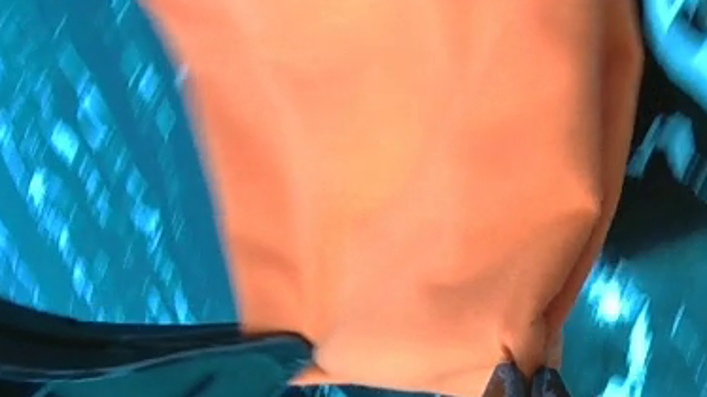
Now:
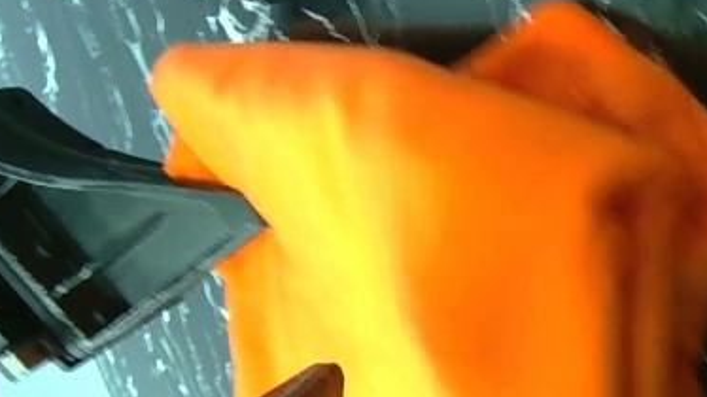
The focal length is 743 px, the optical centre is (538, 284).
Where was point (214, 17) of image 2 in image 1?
out of view
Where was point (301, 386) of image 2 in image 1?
on the gripper
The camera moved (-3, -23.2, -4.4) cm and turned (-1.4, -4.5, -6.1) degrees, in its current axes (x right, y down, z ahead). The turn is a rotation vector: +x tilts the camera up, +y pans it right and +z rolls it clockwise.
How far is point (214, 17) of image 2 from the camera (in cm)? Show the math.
Match in image 1: out of view, so can't triangulate
Depth ≈ 25.3 cm
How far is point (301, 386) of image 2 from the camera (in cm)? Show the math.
Match in image 1: it moves with the camera, so can't triangulate
Depth ≈ 12.8 cm
